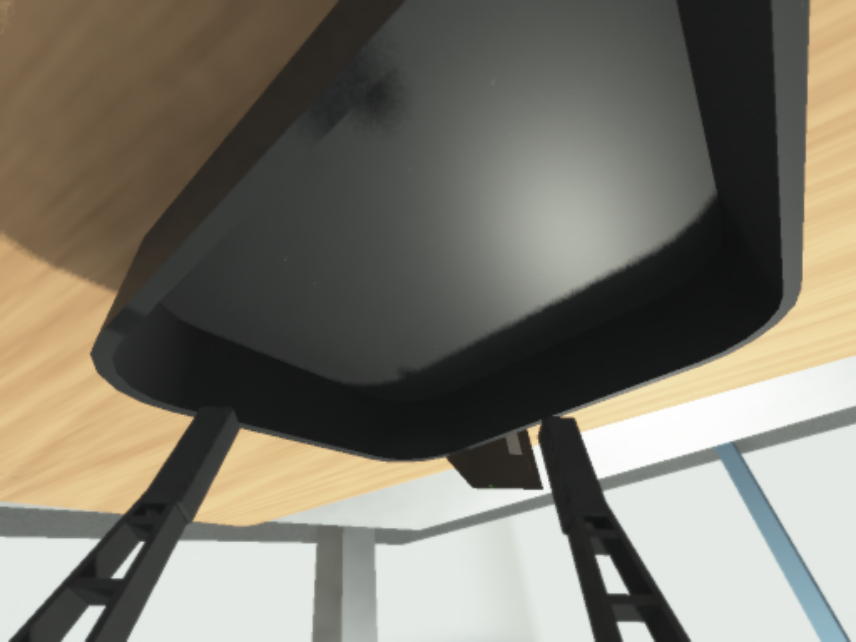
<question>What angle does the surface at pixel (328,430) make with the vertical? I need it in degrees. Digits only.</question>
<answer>0</answer>
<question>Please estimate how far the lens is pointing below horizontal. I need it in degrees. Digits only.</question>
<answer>36</answer>
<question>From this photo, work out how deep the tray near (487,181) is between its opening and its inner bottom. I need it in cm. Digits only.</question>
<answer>3.3</answer>
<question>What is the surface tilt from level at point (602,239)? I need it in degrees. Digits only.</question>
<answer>0</answer>
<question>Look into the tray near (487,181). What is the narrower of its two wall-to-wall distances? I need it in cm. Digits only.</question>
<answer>15.3</answer>
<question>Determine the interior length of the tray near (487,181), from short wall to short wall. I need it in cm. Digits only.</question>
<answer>17.3</answer>
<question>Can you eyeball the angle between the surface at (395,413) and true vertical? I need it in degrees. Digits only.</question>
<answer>0</answer>
